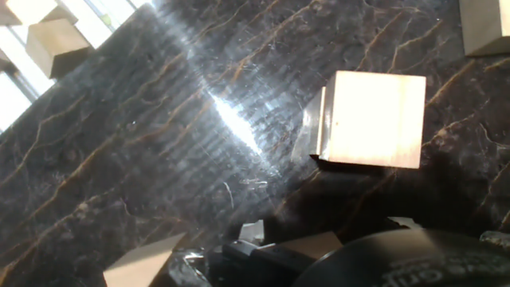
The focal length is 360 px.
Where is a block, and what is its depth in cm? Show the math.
Location: (59, 48)
Edges: (35, 62), (75, 28)
Size in the image = √((75 − 35)² + (62 − 28)²) = 52 px
Real size ≈ 4.1 cm
Distance from the camera = focal length × real size ÷ size in the image = 360 × 4.1 ÷ 52 = 28.4 cm
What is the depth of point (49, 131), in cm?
29.8
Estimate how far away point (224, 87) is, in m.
0.296
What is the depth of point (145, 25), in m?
0.298
